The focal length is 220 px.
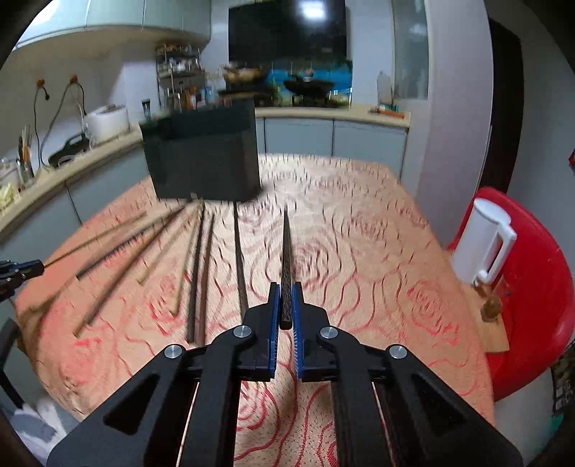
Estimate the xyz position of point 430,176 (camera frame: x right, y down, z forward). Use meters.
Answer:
(0.603, -0.248, 0.754)

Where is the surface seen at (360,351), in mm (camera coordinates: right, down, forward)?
(26, 41, 67)

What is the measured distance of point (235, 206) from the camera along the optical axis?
0.354 meters

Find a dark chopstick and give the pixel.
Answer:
(286, 259)

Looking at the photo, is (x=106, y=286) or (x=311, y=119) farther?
(x=311, y=119)

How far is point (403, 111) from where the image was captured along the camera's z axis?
961 millimetres

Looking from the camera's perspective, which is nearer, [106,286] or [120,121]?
[106,286]

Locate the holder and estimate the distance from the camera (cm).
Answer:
(203, 155), 31.8 cm

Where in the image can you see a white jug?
(483, 241)

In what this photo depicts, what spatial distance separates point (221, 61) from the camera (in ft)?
4.338

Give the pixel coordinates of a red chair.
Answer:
[528, 287]

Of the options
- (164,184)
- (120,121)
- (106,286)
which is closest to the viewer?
(106,286)

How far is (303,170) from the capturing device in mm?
485

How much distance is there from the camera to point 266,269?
236 millimetres

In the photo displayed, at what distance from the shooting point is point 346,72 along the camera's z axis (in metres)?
1.217

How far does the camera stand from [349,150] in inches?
41.49

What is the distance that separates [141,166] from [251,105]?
2.666 ft

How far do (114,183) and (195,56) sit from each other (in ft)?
4.353

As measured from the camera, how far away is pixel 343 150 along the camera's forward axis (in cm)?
106.4

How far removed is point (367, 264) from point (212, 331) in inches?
6.94

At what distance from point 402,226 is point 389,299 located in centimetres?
14.9
